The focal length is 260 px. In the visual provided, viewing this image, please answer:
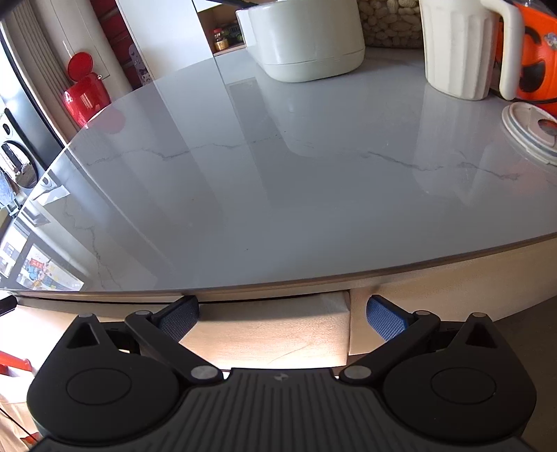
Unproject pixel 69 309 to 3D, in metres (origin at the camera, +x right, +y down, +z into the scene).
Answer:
(-0.177, 0.062, 0.158)

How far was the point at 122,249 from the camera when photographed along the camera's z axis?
0.548 feet

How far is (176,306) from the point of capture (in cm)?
10.4

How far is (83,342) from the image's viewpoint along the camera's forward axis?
0.06m

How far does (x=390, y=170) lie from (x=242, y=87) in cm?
23.8

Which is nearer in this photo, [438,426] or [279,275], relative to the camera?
[438,426]

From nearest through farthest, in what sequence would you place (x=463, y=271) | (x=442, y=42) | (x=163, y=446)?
(x=163, y=446)
(x=463, y=271)
(x=442, y=42)

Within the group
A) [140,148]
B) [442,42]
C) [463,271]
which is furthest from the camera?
[140,148]

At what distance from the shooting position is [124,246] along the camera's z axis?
6.65 inches

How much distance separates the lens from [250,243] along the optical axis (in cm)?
14.3

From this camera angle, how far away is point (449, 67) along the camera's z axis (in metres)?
0.17

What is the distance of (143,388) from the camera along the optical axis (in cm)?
4.6

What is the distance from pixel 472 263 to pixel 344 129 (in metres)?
0.13

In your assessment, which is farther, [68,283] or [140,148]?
[140,148]

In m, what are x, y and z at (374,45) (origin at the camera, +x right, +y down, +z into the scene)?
(0.151, -0.308, 0.318)

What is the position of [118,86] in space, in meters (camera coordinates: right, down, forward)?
(-1.069, -0.987, 1.265)

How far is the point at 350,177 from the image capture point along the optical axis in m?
0.15

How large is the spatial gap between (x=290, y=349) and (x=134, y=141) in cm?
31.1

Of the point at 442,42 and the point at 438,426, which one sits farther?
the point at 442,42

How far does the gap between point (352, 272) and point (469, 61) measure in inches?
9.11

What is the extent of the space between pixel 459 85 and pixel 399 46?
0.20m

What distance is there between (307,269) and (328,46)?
23.9 centimetres

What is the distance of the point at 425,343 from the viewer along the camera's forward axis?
7.1 cm
